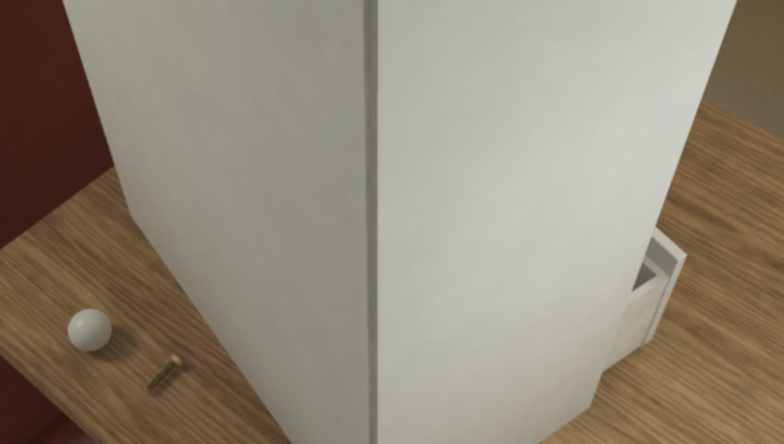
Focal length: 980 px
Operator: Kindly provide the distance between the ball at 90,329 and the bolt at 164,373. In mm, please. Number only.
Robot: 86
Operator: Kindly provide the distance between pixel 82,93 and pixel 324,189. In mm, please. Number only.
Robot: 897
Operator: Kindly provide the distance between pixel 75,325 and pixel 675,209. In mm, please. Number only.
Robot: 677
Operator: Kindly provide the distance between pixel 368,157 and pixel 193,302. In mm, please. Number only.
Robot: 624
